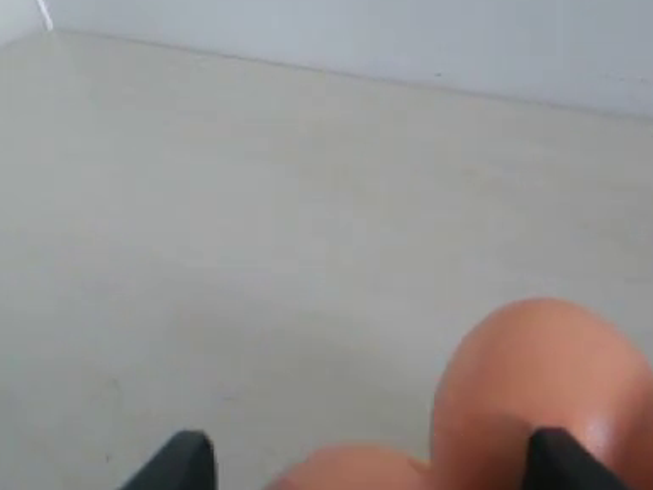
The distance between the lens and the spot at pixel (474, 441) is 127 mm.
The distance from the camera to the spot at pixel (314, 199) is 351 mm.
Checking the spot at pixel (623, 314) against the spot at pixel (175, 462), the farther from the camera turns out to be the spot at pixel (623, 314).
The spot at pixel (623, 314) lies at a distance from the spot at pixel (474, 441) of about 138 mm.
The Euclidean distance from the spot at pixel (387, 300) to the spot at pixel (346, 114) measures 170 mm.
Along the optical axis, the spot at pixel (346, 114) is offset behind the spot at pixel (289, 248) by 105 mm.
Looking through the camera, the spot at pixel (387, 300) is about 277 mm away.
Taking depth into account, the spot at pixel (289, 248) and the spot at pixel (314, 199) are 39 mm apart.
